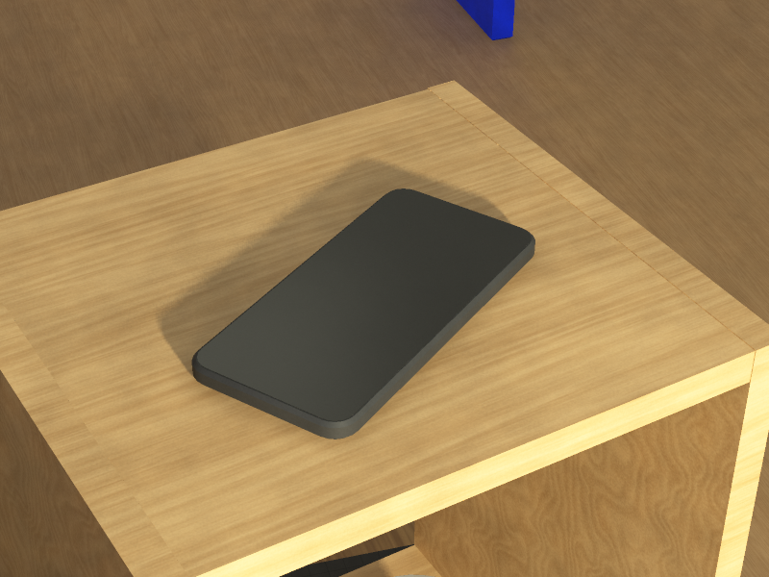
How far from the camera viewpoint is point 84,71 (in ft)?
9.471

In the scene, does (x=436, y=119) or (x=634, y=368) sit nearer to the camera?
(x=634, y=368)

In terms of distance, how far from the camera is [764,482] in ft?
6.704

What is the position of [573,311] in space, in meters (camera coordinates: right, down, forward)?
(0.074, 0.009, 0.644)

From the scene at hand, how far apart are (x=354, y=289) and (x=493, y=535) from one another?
10.76 inches

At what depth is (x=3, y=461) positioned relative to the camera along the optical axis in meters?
0.657

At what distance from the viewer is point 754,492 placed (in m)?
0.677

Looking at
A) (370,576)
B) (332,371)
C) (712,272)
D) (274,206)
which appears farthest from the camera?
(712,272)

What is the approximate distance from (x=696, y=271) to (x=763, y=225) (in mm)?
1904

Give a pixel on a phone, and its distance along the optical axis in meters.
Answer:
[363,313], 0.628 meters

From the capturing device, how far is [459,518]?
901 mm

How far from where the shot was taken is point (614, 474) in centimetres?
74.2

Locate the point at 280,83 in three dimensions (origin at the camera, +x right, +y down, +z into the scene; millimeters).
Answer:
(-182, -358, 2860)

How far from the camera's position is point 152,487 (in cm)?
56.0

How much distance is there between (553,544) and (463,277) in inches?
8.62

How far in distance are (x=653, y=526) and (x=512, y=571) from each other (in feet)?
0.498

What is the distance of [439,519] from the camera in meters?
0.924

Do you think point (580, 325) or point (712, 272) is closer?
point (580, 325)
